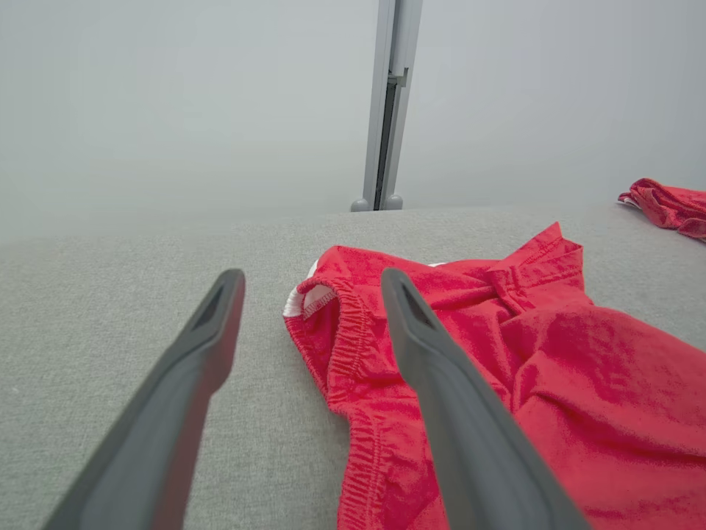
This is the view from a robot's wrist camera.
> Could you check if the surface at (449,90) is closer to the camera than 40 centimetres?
No
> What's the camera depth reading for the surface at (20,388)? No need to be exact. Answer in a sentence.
It's 21 centimetres away.
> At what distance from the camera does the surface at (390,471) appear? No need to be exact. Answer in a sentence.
The depth is 16 centimetres.
